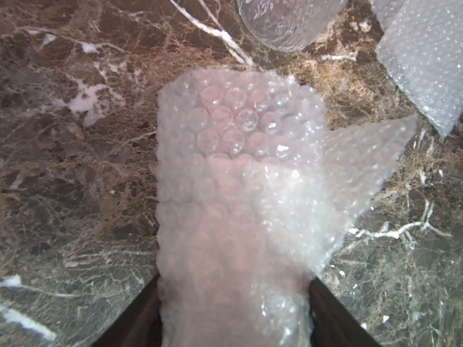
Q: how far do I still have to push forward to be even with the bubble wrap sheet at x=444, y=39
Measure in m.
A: approx. 0.192 m
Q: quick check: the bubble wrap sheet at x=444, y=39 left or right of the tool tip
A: right
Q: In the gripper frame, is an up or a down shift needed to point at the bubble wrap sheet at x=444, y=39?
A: up
